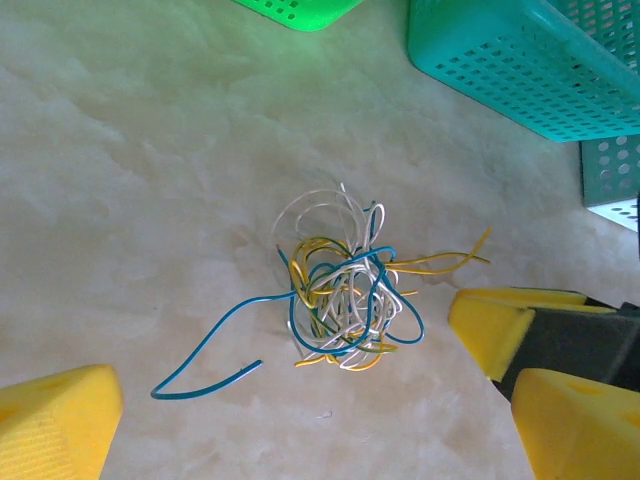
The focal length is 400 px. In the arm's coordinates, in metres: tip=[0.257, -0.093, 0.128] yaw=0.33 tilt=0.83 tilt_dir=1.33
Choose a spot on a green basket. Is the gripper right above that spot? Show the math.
Green basket: pixel (307, 15)
Going straight down, the gripper lands at: (195, 357)
Offset right in the image ~ 0.044 m
Offset up in the image ~ 0.193 m
Image right, in the arm's axes = (cos(yaw), sin(yaw)) = (cos(0.33), sin(0.33)) = (0.946, 0.324)
Image up, in the arm's axes = (-sin(yaw), cos(yaw)) = (-0.324, 0.946)
Move = offset right * image right + offset up * image up = 0.044 * (0.946, 0.324) + 0.193 * (-0.324, 0.946) = (-0.021, 0.197) m
Target = tip + move = (0.257, -0.093) + (-0.021, 0.197) = (0.236, 0.104) m
Length of the move = sqrt((-0.021)**2 + 0.197**2) = 0.198 m
Lined up (within 0.02 m)? 0.198 >= 0.02, so no
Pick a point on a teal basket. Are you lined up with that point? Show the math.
Teal basket: pixel (552, 64)
Going straight down, the gripper lands at: (195, 357)
Offset right in the image ~ 0.191 m
Offset up in the image ~ 0.180 m
Image right, in the arm's axes = (cos(yaw), sin(yaw)) = (cos(0.33), sin(0.33)) = (0.946, 0.324)
Image up, in the arm's axes = (-sin(yaw), cos(yaw)) = (-0.324, 0.946)
Move = offset right * image right + offset up * image up = 0.191 * (0.946, 0.324) + 0.180 * (-0.324, 0.946) = (0.122, 0.232) m
Target = tip + move = (0.257, -0.093) + (0.122, 0.232) = (0.379, 0.139) m
Length of the move = sqrt(0.122**2 + 0.232**2) = 0.262 m
Lined up (within 0.02 m)? 0.262 >= 0.02, so no
